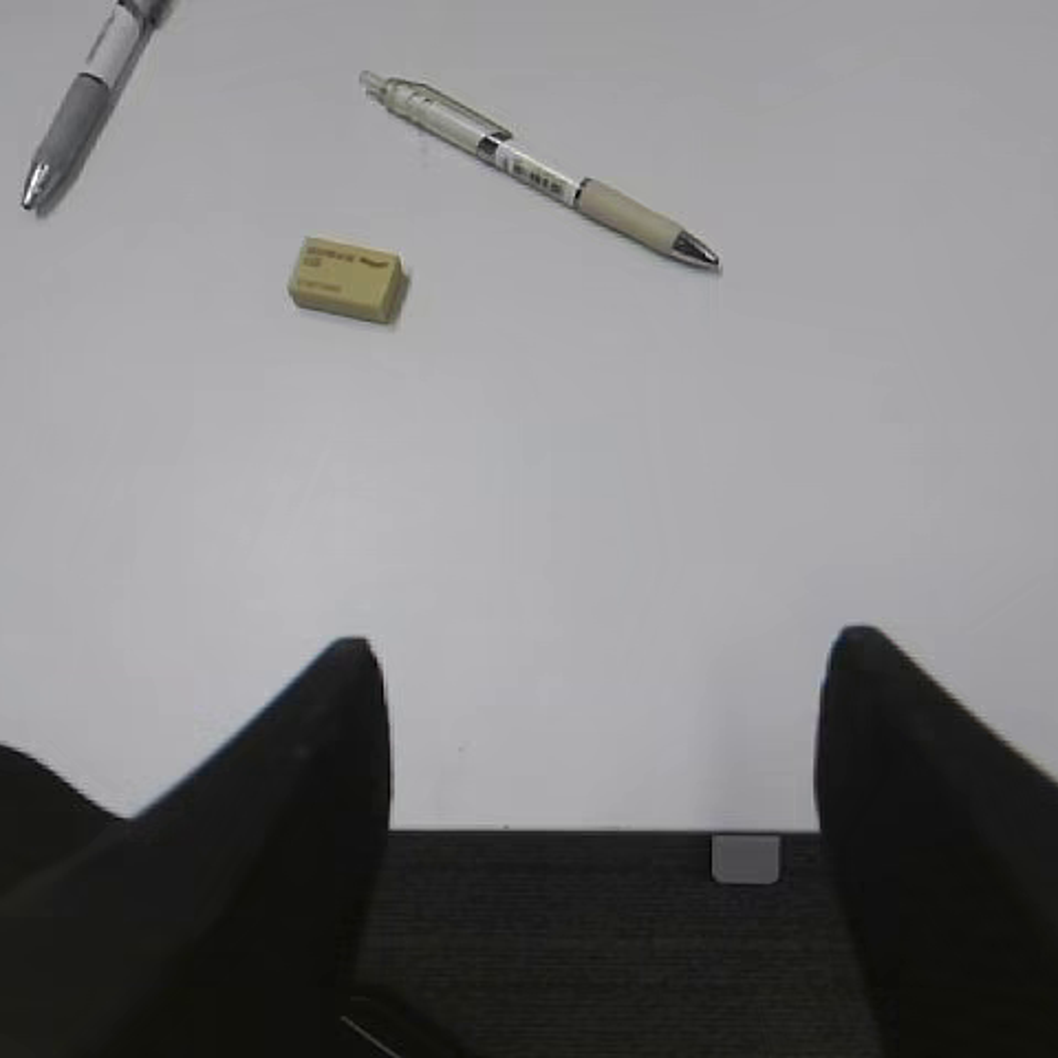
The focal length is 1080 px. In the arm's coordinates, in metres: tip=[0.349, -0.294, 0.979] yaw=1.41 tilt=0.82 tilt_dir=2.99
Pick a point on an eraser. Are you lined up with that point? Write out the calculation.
Eraser: pixel (344, 281)
Where the gripper would land if lowered vertically: (604, 848)
Offset right in the picture ~ -0.084 m
Offset up in the picture ~ 0.176 m
Picture right, in the arm's axes = (cos(yaw), sin(yaw)) = (cos(1.41), sin(1.41)) = (0.160, 0.987)
Picture up, in the arm's axes = (-sin(yaw), cos(yaw)) = (-0.987, 0.160)
Move = offset right * picture right + offset up * picture up = -0.084 * (0.160, 0.987) + 0.176 * (-0.987, 0.160) = (-0.187, -0.055) m
Goal = tip + move = (0.349, -0.294) + (-0.187, -0.055) = (0.162, -0.349) m
Length of the move = sqrt((-0.187)**2 + (-0.055)**2) = 0.195 m
Lined up (within 0.02 m)? 0.195 >= 0.02, so no
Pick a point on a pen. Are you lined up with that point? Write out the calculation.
Pen: pixel (448, 120)
Where the gripper would land if lowered vertically: (604, 848)
Offset right in the picture ~ -0.054 m
Offset up in the picture ~ 0.244 m
Picture right, in the arm's axes = (cos(yaw), sin(yaw)) = (cos(1.41), sin(1.41)) = (0.160, 0.987)
Picture up, in the arm's axes = (-sin(yaw), cos(yaw)) = (-0.987, 0.160)
Move = offset right * picture right + offset up * picture up = -0.054 * (0.160, 0.987) + 0.244 * (-0.987, 0.160) = (-0.249, -0.014) m
Goal = tip + move = (0.349, -0.294) + (-0.249, -0.014) = (0.100, -0.308) m
Length of the move = sqrt((-0.249)**2 + (-0.014)**2) = 0.249 m
Lined up (within 0.02 m)? 0.249 >= 0.02, so no
